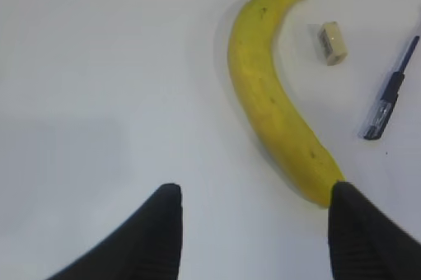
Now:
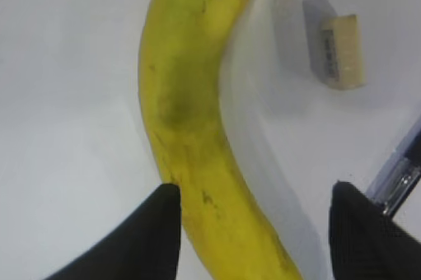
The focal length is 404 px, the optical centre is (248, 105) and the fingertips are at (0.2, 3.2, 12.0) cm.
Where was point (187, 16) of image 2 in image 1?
[254, 19]
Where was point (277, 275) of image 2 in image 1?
[316, 147]
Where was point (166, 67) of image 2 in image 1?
[246, 41]
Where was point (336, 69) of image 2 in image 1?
[330, 47]
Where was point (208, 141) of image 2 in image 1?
[270, 74]
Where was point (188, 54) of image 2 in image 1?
[256, 36]
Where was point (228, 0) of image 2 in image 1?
[272, 15]
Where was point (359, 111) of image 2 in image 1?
[348, 77]
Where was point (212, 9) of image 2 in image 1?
[266, 18]
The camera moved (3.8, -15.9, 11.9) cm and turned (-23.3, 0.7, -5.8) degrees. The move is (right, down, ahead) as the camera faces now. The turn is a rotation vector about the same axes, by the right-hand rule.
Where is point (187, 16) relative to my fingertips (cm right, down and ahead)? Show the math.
Match in image 1: (254, 19)
Lens distortion: small
Corrected for the turn = (254, 19) rotated by (23.3, -0.7, 5.8) degrees = (270, -180)
Parallax in y = -180 - 16 = -196 px
Pixels from centre = -180 - 105 = -285 px
Depth = (focal length * move down - pixels from centre * move ahead) / parallax = (404 * (-15.9) - (-285) * 11.9) / (-196) = (-6423.6 - (-3391.5)) / (-196) = -3032.1 / (-196) = 15.5 cm
Right of the camera = (x - centre x) * depth / focal length = (187 - 248) * 15.5 / 404 = -2.3 cm
Down from the camera = (y - centre y) * depth / focal length = (16 - 105) * 15.5 / 404 = -3.4 cm
From the fingertips = (right, down, depth) - fingertips = (-2.3, -3.4, 15.5) - (0.2, 3.2, 12.0) = (-2.5, -6.6, 3.5) cm
Would the fingertips close on that exact spot? no
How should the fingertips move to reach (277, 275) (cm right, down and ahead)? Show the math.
Match in image 1: (316, 147)
Lens distortion: small
Corrected for the turn = (316, 147) rotated by (23.3, -0.7, 5.8) degrees = (317, -14)
Parallax in y = -14 - 275 = -289 px
Pixels from centre = -14 - 105 = -119 px
Depth = (focal length * move down - pixels from centre * move ahead) / parallax = (404 * (-15.9) - (-119) * 11.9) / (-289) = (-6423.6 - (-1416.1)) / (-289) = -5007.5 / (-289) = 17.3 cm
Right of the camera = (x - centre x) * depth / focal length = (277 - 248) * 17.3 / 404 = 1.2 cm
Down from the camera = (y - centre y) * depth / focal length = (275 - 105) * 17.3 / 404 = 7.3 cm
From the fingertips = (right, down, depth) - fingertips = (1.2, 7.3, 17.3) - (0.2, 3.2, 12.0) = (1.0, 4.1, 5.3) cm
Would the fingertips close on that exact spot? no
